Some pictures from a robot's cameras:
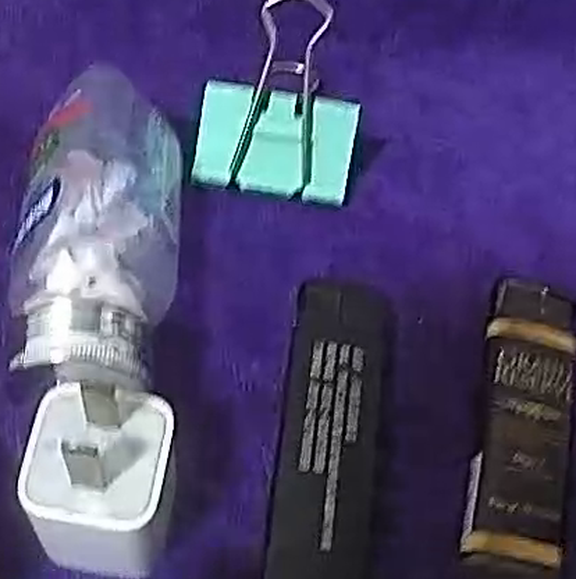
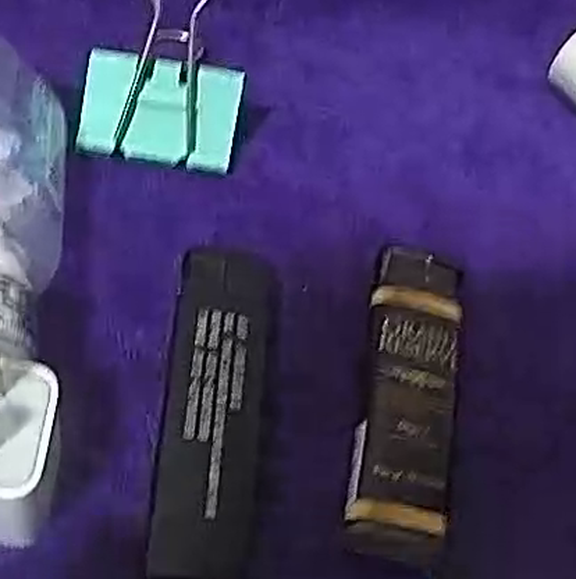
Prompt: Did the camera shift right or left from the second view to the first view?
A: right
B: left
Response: B: left

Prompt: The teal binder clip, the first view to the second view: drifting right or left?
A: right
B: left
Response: B: left

